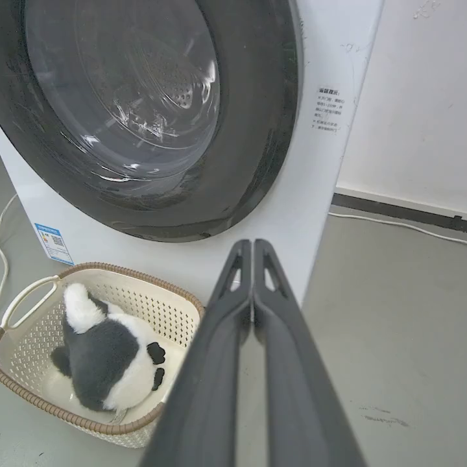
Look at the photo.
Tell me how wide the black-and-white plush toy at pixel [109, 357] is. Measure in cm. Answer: 18.7 cm
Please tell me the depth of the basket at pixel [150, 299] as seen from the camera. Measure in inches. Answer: 23.5 in
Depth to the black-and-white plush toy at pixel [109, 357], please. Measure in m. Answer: 0.489 m
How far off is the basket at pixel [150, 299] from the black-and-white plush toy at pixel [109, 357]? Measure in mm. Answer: 132 mm
